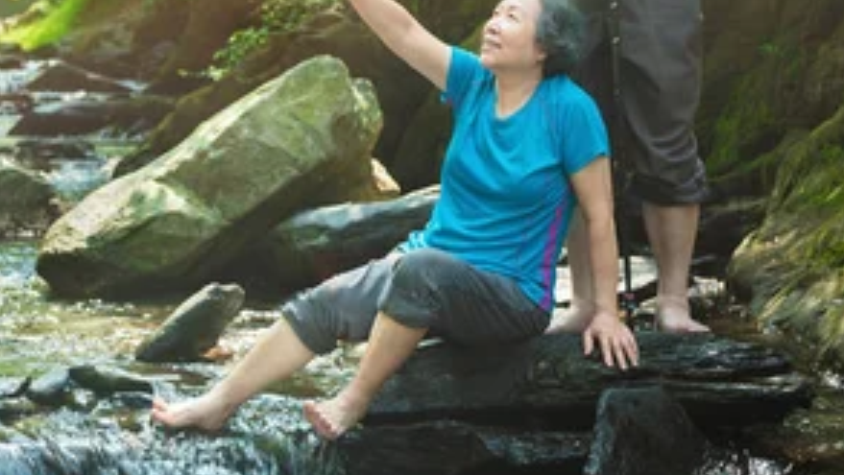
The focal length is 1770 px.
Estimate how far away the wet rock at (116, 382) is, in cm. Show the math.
Endpoints: (67, 373), (154, 391)
Physical span ≈ 29.8 cm
Span in pixels = √((154 - 67)² + (391 - 373)²) = 89 px
Depth = focal length · physical span / span in pixels = 1770 · 29.8 / 89 = 592.7 cm
